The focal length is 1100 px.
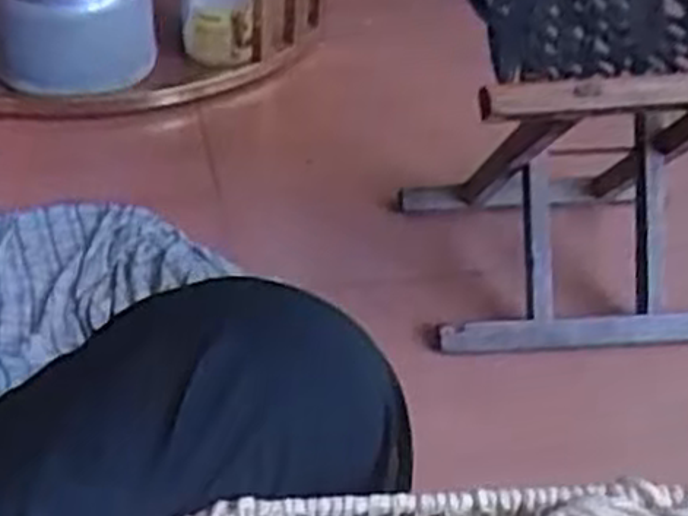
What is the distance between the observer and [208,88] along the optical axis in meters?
1.400

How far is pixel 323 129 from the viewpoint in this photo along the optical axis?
1307 mm

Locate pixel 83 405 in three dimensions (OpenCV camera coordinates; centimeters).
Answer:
(-9.3, 5.3, 38.8)

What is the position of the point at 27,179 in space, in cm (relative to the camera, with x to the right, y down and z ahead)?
(-38.4, -9.5, 133.3)

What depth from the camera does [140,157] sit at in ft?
4.439

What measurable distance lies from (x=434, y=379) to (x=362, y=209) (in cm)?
26.9

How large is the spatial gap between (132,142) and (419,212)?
0.375 meters

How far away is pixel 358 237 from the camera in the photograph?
4.192 feet

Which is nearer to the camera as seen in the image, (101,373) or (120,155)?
(101,373)

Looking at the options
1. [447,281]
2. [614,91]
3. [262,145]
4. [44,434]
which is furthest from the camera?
[262,145]

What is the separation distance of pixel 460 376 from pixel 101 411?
71.9 centimetres

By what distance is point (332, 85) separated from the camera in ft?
4.489

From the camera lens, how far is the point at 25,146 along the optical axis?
4.366 feet

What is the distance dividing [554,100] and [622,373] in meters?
0.310

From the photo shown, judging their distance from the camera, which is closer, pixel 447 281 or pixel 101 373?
pixel 101 373

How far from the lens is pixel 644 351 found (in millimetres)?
1079

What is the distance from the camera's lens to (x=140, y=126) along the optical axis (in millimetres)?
1360

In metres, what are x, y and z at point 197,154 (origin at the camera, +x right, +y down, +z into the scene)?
(-0.180, -0.127, 1.357)

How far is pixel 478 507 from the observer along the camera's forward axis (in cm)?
38.5

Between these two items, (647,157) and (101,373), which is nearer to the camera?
(101,373)

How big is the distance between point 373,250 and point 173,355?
2.929 ft

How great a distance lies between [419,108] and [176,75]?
1.097 ft

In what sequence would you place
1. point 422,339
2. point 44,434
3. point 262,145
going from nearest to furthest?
1. point 44,434
2. point 422,339
3. point 262,145
